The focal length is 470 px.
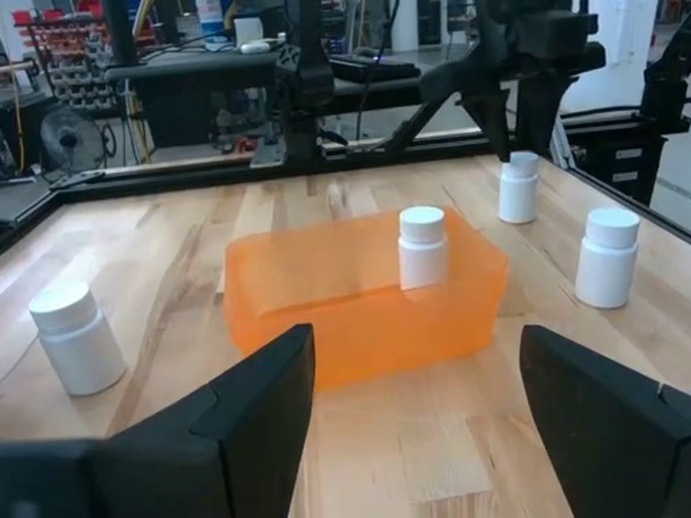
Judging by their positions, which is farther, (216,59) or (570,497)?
(216,59)

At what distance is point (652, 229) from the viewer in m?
0.469

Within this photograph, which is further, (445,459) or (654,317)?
(654,317)

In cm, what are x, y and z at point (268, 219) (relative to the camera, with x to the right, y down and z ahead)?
(-9.7, -5.0, 60.3)

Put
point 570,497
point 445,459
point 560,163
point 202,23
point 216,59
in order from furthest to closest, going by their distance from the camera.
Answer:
point 202,23 → point 216,59 → point 560,163 → point 445,459 → point 570,497

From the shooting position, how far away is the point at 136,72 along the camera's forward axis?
3.304 ft

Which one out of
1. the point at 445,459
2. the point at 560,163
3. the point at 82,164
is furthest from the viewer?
the point at 82,164

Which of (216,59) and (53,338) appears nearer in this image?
(53,338)

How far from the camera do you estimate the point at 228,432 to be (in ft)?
0.201

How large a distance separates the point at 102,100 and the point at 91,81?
141 millimetres

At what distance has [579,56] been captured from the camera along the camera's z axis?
16.46 inches

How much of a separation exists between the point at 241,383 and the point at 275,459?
0.048 feet

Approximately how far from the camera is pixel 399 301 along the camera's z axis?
0.297m

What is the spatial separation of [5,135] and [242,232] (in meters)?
3.548

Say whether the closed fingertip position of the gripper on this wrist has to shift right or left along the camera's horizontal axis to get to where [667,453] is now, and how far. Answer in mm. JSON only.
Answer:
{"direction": "right", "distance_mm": 24}

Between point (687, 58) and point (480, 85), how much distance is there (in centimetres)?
73.2

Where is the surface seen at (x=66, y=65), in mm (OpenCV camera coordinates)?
(-2005, -1398, 3496)

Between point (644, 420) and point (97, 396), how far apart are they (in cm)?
35.9

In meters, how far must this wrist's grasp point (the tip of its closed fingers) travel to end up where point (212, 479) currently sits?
0.063

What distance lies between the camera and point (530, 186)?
1.631 ft

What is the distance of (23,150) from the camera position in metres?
3.281

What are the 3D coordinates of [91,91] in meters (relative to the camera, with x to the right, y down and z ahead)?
(-1.868, -1.237, 3.561)

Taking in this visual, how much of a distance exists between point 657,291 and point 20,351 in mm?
534

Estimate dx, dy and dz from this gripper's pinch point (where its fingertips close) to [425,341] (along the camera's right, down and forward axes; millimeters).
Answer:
(37, 36, 205)

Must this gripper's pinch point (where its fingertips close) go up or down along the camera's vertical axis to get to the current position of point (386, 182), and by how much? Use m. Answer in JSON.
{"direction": "up", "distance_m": 0.134}

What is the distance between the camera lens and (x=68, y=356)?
0.321 meters

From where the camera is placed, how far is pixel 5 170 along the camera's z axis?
3.290m
